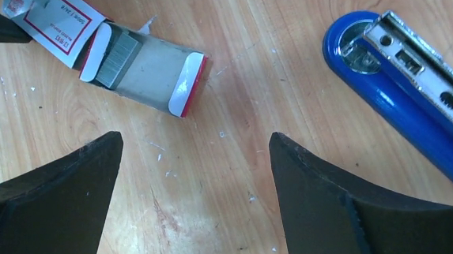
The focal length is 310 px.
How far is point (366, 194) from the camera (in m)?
0.08
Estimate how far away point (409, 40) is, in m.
0.13
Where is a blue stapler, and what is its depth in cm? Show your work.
Location: (372, 50)
Opposite edges: (386, 118), (442, 58)
Span in pixels = √((442 - 386)² + (118 - 58)²) = 82 px
Physical span ≈ 4.0 cm
Distance from the camera = focal length · physical span / span in pixels = 310 · 4.0 / 82 = 15.1 cm
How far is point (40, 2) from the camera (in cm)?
19.3
